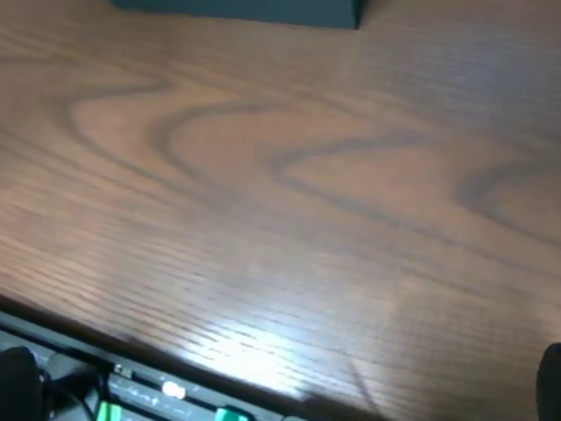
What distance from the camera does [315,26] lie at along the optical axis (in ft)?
1.262

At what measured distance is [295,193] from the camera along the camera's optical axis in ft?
1.234

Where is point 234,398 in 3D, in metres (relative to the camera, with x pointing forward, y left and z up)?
(0.350, 0.032, -0.127)

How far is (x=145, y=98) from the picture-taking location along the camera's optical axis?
411mm

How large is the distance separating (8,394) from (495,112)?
34.5 centimetres

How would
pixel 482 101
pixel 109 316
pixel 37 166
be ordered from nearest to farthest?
1. pixel 482 101
2. pixel 109 316
3. pixel 37 166

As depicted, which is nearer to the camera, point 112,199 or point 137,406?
point 137,406

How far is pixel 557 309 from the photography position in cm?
33.1

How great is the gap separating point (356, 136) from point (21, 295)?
0.967 feet

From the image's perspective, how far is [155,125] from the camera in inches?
15.99

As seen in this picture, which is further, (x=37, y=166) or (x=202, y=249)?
(x=37, y=166)

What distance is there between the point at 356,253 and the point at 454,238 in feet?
0.220

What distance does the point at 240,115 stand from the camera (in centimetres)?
39.2

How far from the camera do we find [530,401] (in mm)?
328

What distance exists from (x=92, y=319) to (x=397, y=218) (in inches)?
9.62

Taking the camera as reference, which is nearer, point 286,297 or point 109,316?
point 286,297

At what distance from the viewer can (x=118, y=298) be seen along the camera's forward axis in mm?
395

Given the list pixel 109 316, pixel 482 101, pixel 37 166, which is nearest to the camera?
pixel 482 101

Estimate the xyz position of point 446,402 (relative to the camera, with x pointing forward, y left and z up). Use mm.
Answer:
(338, -109, -126)

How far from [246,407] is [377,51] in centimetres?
26.9

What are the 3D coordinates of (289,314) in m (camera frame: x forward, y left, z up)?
(0.367, -0.006, -0.074)

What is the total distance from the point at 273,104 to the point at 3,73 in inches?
9.71

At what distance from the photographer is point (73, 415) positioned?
353 mm
